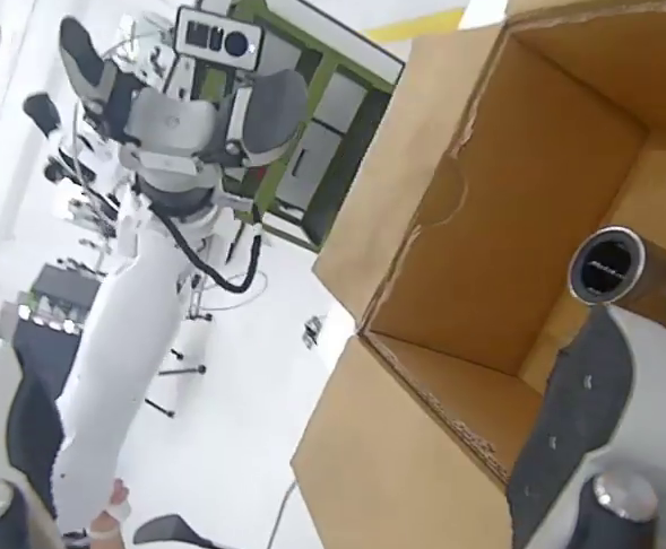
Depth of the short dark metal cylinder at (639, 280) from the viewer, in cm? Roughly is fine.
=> 32 cm
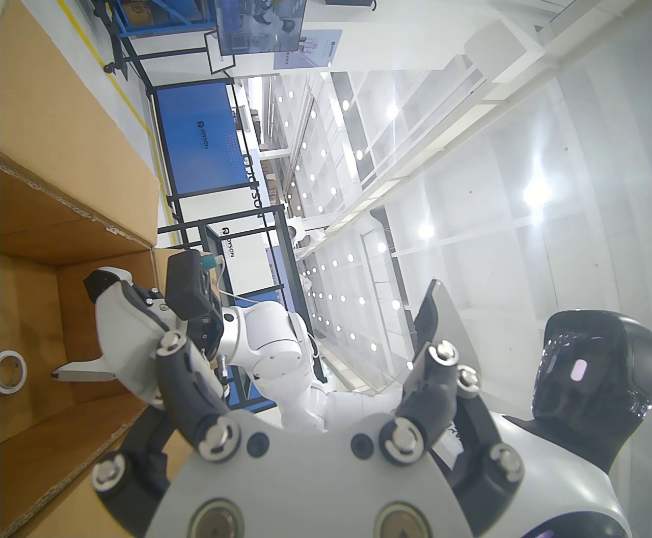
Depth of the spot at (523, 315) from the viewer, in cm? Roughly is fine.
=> 357 cm
